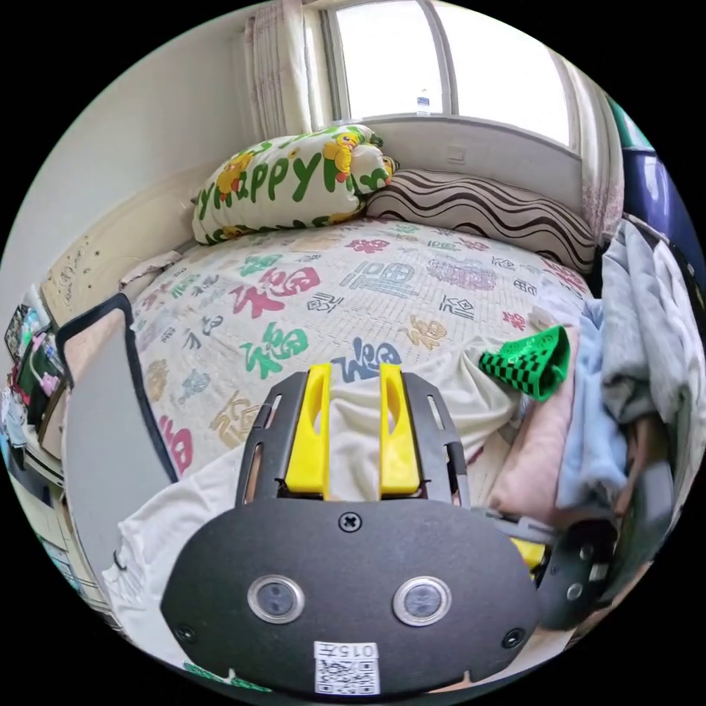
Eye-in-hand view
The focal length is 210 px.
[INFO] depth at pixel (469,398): 0.24 m
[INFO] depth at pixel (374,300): 0.39 m
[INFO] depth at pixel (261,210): 0.75 m
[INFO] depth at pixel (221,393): 0.28 m
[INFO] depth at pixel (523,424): 0.20 m
